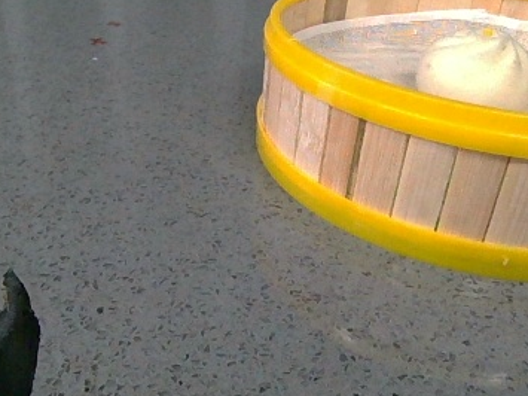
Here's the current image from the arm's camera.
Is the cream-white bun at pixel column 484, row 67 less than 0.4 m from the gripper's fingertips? yes
